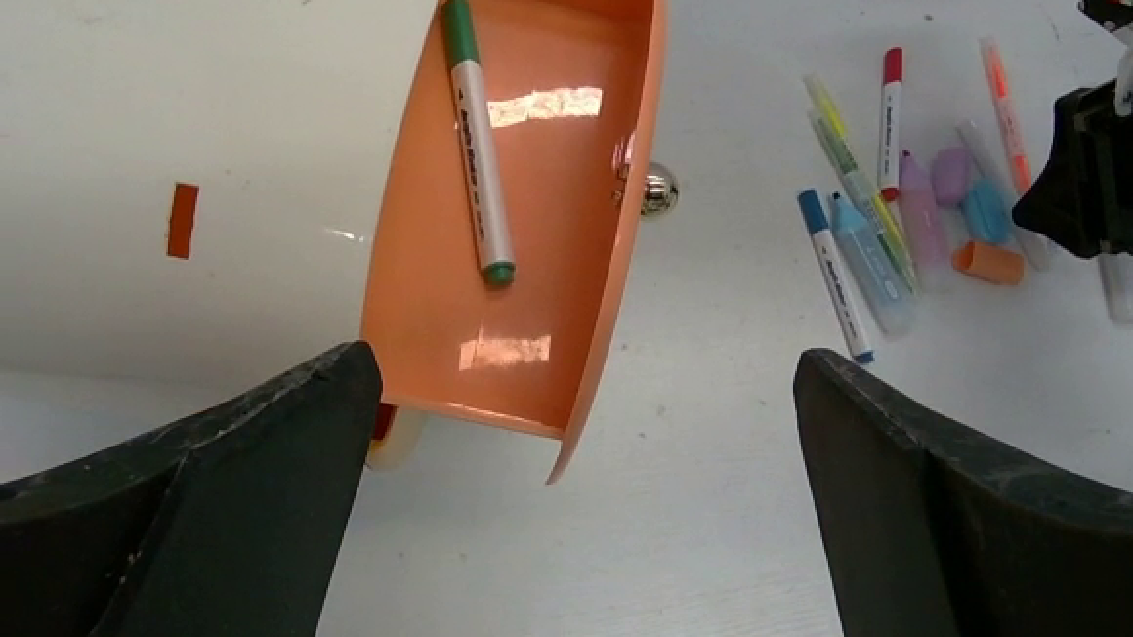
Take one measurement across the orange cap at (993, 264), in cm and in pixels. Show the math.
Actual size ≈ 4.7 cm
Edges: (956, 252), (1023, 274)
Size in pixels = √((1023 - 956)² + (274 - 252)²) = 71 px
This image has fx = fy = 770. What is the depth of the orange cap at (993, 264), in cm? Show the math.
Distance from the camera = focal length · actual size / size in pixels = 770 · 4.7 / 71 = 51.0 cm
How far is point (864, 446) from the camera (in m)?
0.108
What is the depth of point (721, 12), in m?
0.562
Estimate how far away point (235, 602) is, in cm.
9.7
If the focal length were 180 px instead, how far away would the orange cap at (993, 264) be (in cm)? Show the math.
Distance from the camera = focal length · actual size / size in pixels = 180 · 4.7 / 71 = 11.9 cm
